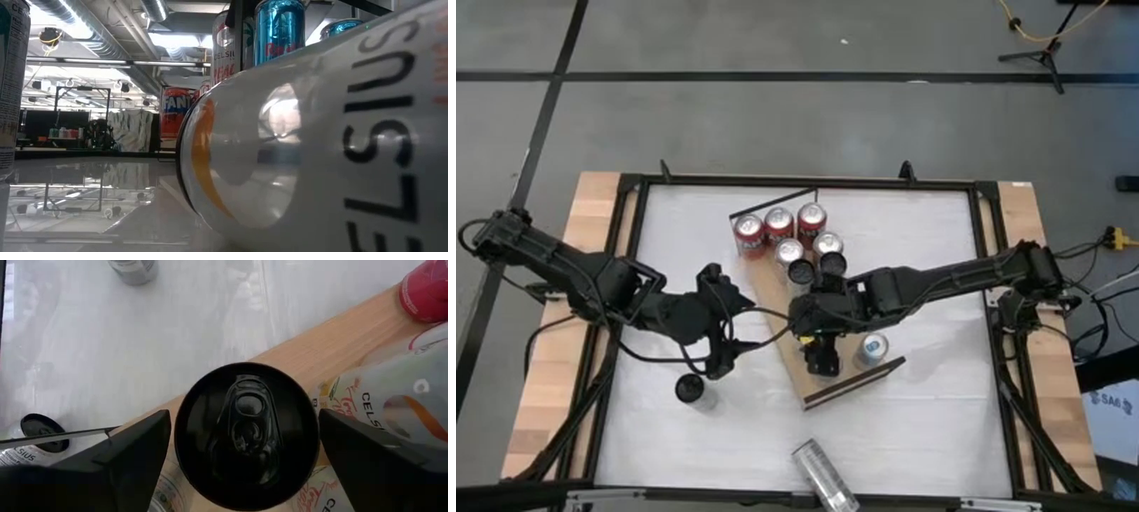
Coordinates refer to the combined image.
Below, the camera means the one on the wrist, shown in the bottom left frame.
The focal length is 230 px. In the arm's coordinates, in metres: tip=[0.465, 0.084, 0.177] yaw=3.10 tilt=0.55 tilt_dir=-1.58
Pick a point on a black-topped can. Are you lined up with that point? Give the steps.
Black-topped can: at (244, 434)
Where the gripper would land: (244, 424)
Gap right in the image ≈ -0.001 m
Gap up in the image ≈ -0.005 m
Image right, in the arm's axes = (cos(yaw), sin(yaw)) = (cos(3.10), sin(3.10)) = (-0.999, 0.042)
Image up, in the arm's axes = (-sin(yaw), cos(yaw)) = (-0.042, -0.999)
Move = gap right × image right + gap up × image up = -0.001 × (-0.999, 0.042) + (-0.005) × (-0.042, -0.999) = (0.001, 0.005) m
New position = tip + move = (0.465, 0.084) + (0.001, 0.005) = (0.466, 0.089) m
Distance to move = √(0.001² + 0.005²) = 0.005 m
Lined up (within 0.02 m)? 0.005 < 0.02, so yes
